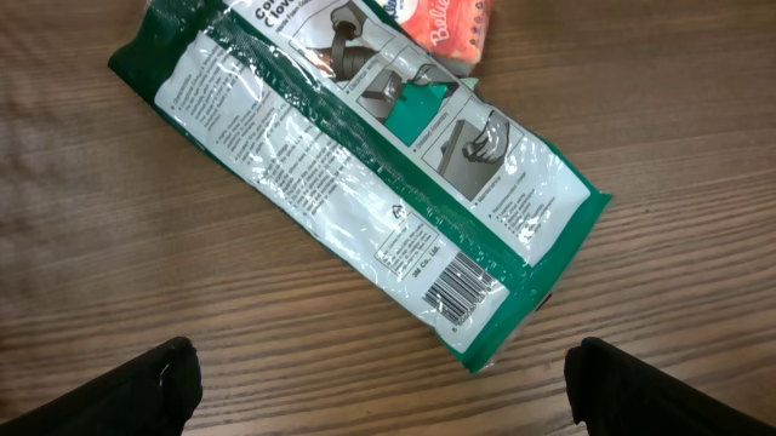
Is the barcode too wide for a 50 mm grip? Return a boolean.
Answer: False
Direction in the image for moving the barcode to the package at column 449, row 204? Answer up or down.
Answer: up
